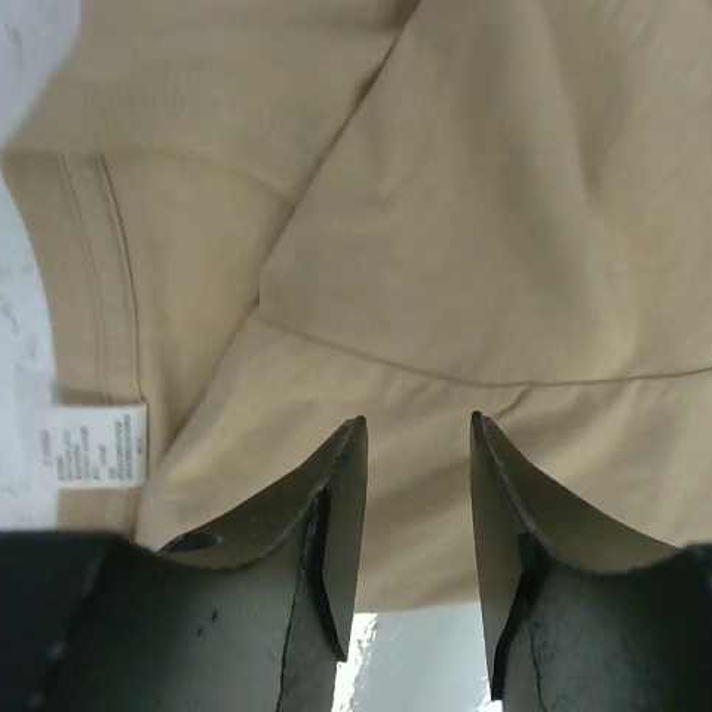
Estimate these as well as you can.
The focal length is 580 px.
Prompt: Identify whether the white care label at (92, 448) is left or right of the gripper in the image.
Response: left

Prompt: Left or right of the claw is the tan cloth at (583, 221)?
Response: right

Prompt: What's the approach-axis offset to the tan cloth at (583, 221) from the fingertips? Report lengths in cm. Number only.
Response: 8.7

Prompt: From the camera, how far is the white care label at (92, 448)? Report lengths in cm. Number only.
Response: 19.0

